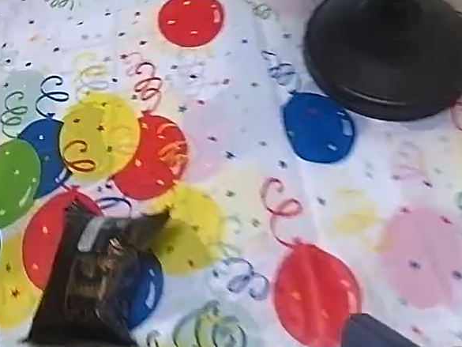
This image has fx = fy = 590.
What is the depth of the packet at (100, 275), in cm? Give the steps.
Actual size ≈ 5.6 cm
Edges: (81, 344), (118, 217)
Size in the image = √((118 - 81)² + (344 - 217)²) = 132 px
Depth = focal length · actual size / size in the image = 590 · 5.6 / 132 = 25.0 cm
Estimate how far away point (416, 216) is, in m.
0.253
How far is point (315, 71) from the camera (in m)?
0.301
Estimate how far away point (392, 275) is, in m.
0.242
